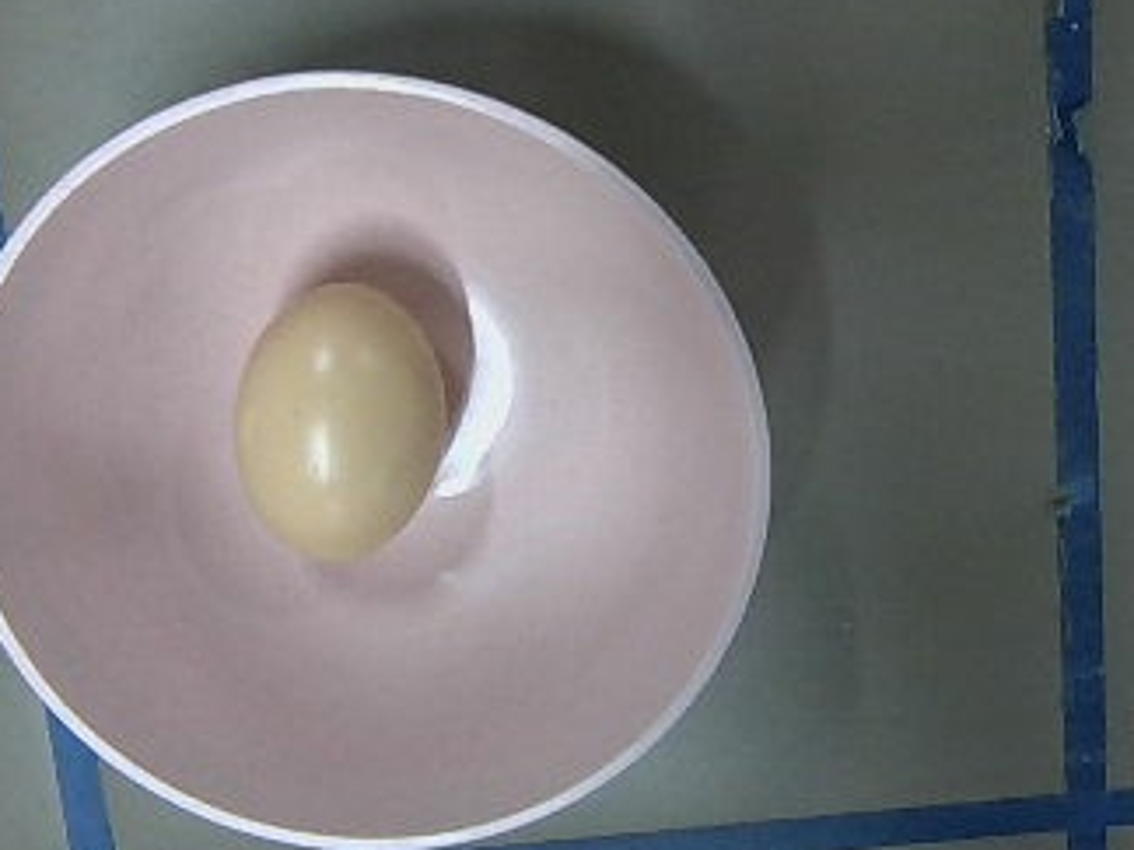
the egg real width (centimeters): 4.2
